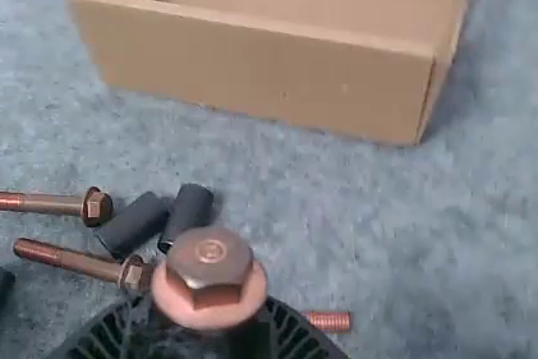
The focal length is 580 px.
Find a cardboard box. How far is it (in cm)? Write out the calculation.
Position in the image: (267, 67)
Endpoints: (76, 22), (463, 22)
Apparent size = 463 − 76 = 387 px
Actual size ≈ 18.8 cm
Distance from the camera = focal length × actual size / apparent size = 580 × 18.8 / 387 = 28.2 cm
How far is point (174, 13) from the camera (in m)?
0.273
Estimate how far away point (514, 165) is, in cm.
28.3
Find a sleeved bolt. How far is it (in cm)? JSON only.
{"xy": [208, 272], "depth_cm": 11.1}
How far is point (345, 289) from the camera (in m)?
0.264
